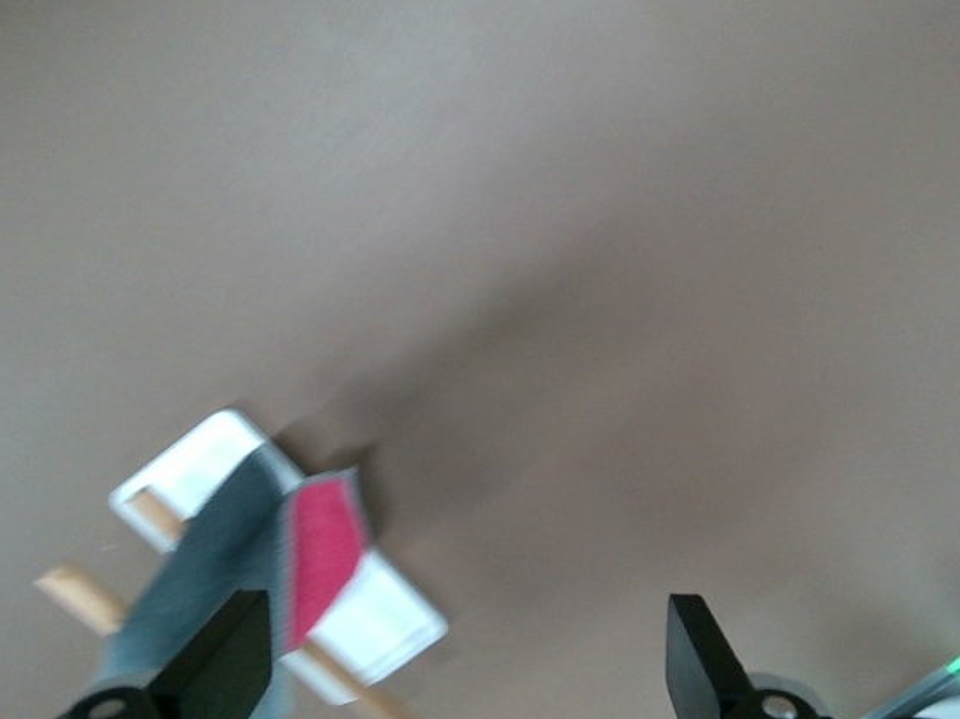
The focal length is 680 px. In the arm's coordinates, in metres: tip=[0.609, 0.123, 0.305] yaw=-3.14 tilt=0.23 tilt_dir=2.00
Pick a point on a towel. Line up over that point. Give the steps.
Towel: at (313, 542)
Where the gripper would land: (454, 305)
Offset right in the picture ≈ -0.092 m
Offset up in the picture ≈ -0.120 m
Picture right, in the arm's axes = (cos(yaw), sin(yaw)) = (cos(-3.14), sin(-3.14)) = (-1.000, -0.002)
Picture up, in the arm's axes = (-sin(yaw), cos(yaw)) = (0.002, -1.000)
Move = offset right × picture right + offset up × picture up = -0.092 × (-1.000, -0.002) + (-0.120) × (0.002, -1.000) = (0.092, 0.120) m
Goal = tip + move = (0.609, 0.123) + (0.092, 0.120) = (0.701, 0.243) m
Distance to move = √(0.092² + 0.120²) = 0.151 m
Lined up to begin with (within 0.02 m)? 0.151 ≥ 0.02, so no
